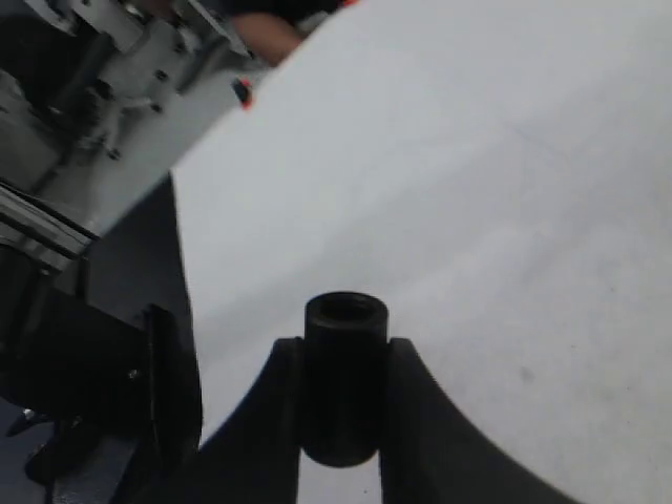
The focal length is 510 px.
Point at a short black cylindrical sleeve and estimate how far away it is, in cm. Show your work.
Location: (345, 383)
Edge pixels: (336, 468), (349, 292)
Span in pixels = √((349 − 336)² + (468 − 292)²) = 176 px
Actual span ≈ 3.7 cm
Depth = focal length × actual span / span in pixels = 510 × 3.7 / 176 = 10.7 cm
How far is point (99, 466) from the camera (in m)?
0.422
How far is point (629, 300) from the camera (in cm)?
24.7
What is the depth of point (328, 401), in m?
0.104
